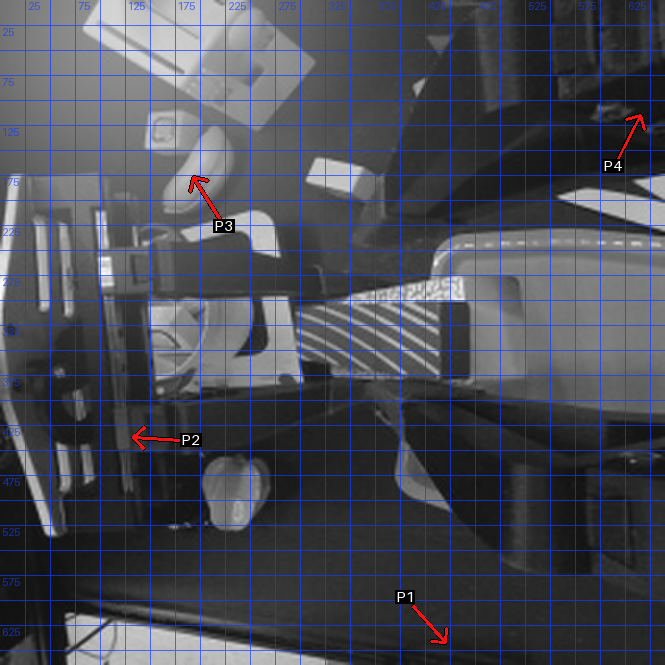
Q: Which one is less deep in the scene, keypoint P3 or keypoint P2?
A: keypoint P2
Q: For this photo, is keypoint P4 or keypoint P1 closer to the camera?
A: keypoint P4
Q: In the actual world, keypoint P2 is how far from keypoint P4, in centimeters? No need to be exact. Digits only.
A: 15
